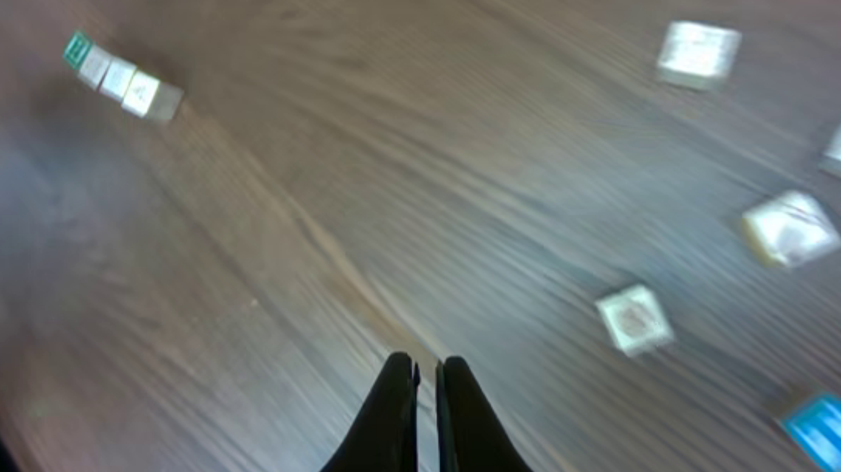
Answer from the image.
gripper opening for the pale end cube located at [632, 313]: 3.0 centimetres
